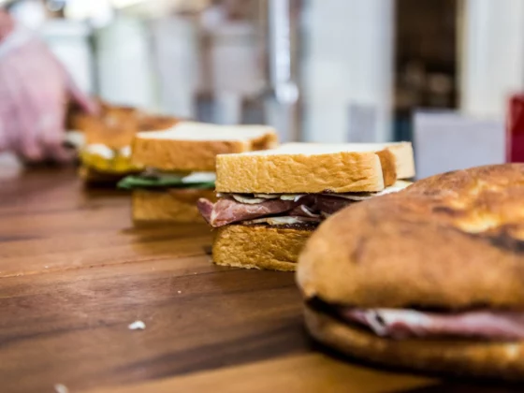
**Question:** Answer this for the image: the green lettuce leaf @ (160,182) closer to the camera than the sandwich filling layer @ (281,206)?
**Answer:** No.

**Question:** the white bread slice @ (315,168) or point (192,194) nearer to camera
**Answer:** The white bread slice @ (315,168).

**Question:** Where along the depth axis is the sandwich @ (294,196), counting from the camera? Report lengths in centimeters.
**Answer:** Approx. 62.3 centimeters.

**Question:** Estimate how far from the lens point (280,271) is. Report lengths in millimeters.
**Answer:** Approx. 614 millimeters.

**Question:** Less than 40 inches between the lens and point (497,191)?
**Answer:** Yes.

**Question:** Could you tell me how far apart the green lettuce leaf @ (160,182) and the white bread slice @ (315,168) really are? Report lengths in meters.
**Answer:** Approx. 0.194 meters.

